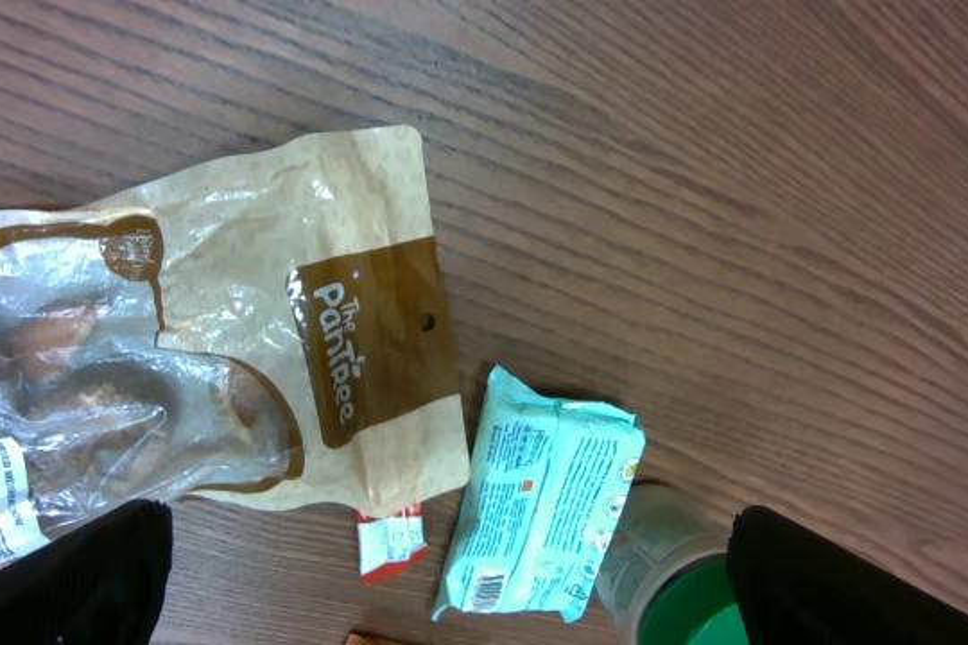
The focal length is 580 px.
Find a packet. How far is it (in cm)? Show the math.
Location: (556, 445)
Opposite edges: (465, 493), (614, 528)
Span in the image = √((614 - 465)² + (528 - 493)²) = 153 px
True span ≈ 7.0 cm
Depth = focal length × true span / span in the image = 580 × 7.0 / 153 = 26.5 cm
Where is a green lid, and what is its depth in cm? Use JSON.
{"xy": [692, 617], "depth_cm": 22.0}
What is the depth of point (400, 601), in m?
0.282
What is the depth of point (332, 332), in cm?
21.1
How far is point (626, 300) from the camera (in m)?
0.264
